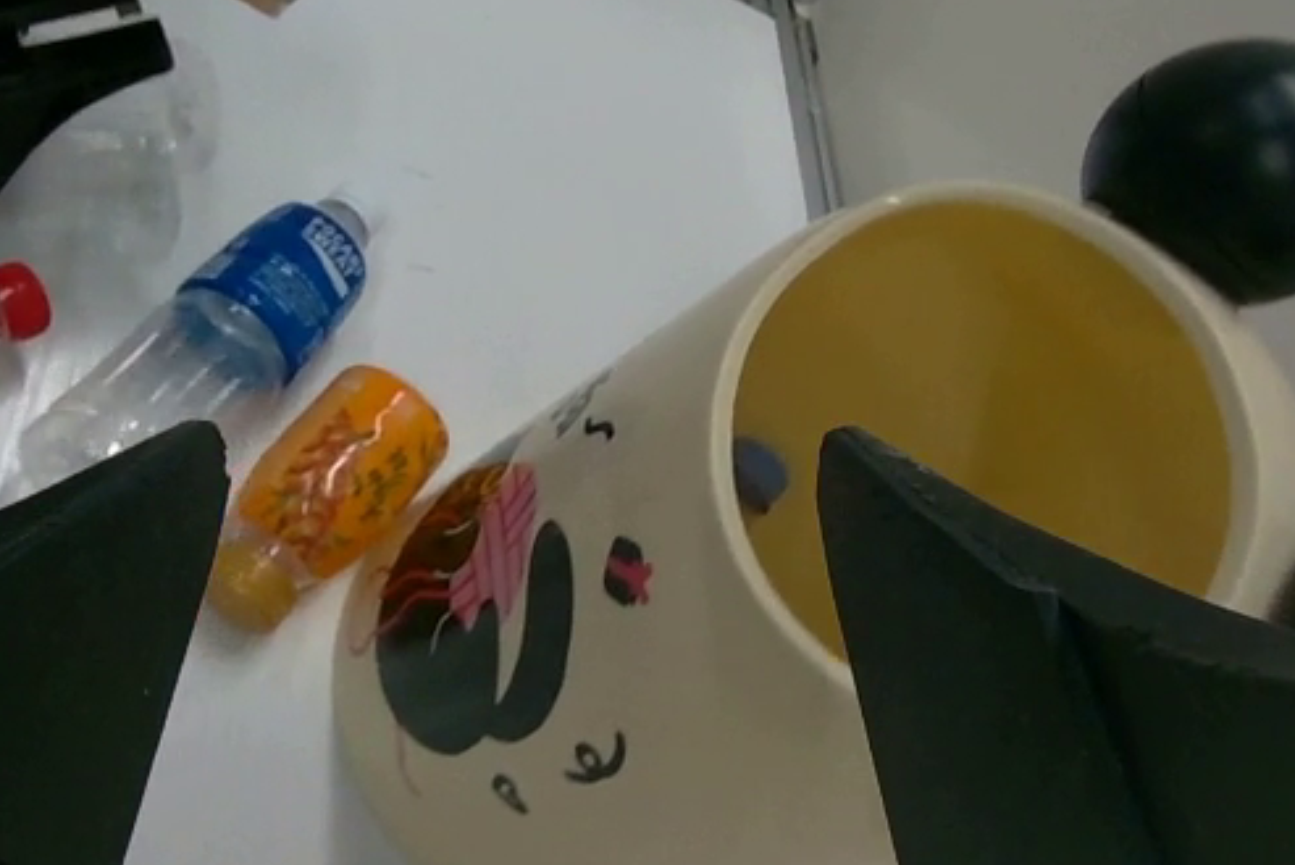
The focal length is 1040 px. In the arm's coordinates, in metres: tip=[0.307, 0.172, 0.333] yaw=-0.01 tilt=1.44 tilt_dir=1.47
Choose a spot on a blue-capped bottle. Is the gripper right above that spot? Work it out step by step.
Blue-capped bottle: pixel (214, 353)
Where the gripper would land: (69, 740)
Gap right in the image ≈ 0.021 m
Gap up in the image ≈ 0.164 m
Image right, in the arm's axes = (cos(yaw), sin(yaw)) = (cos(-0.01), sin(-0.01)) = (1.000, -0.010)
Image up, in the arm's axes = (-sin(yaw), cos(yaw)) = (0.010, 1.000)
Move = gap right · image right + gap up · image up = 0.021 · (1.000, -0.010) + 0.164 · (0.010, 1.000) = (0.023, 0.164) m
New position = tip + move = (0.307, 0.172) + (0.023, 0.164) = (0.330, 0.336) m
Distance to move = √(0.023² + 0.164²) = 0.166 m
Lined up (within 0.02 m)? 0.166 ≥ 0.02, so no
